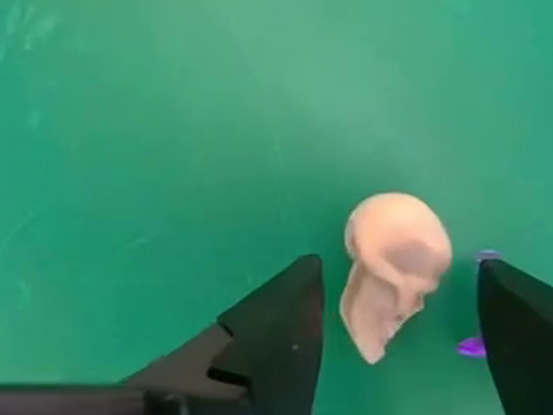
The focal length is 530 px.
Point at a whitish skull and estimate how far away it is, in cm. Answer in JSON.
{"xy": [393, 286], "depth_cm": 11.3}
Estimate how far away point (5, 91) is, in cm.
12.0
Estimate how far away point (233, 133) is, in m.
0.122
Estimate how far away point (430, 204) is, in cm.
12.3
